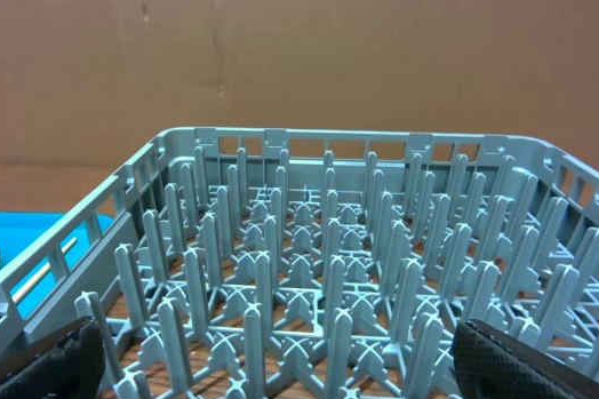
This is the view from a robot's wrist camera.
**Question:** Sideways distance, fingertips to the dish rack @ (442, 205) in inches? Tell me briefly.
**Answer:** Should be 6.3 inches to the right.

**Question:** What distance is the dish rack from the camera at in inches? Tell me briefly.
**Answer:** Depth: 14.2 inches.

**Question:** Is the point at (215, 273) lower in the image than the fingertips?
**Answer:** No.

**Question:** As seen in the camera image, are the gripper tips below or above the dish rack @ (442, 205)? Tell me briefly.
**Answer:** In the camera image, the gripper tips are below the dish rack @ (442, 205).

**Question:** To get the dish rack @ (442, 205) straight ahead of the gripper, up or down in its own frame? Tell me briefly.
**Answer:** Move the gripper down.

